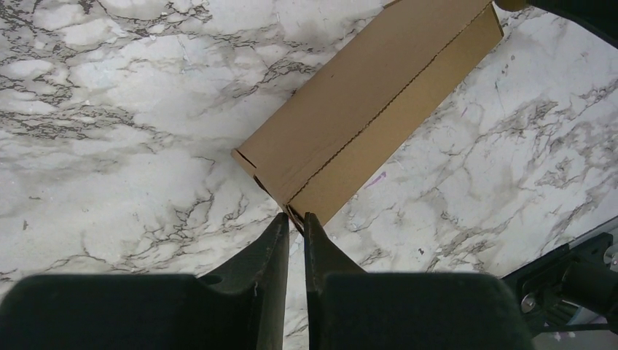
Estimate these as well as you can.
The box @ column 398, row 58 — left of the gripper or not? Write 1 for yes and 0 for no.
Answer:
0
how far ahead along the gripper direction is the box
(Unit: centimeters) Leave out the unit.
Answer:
8
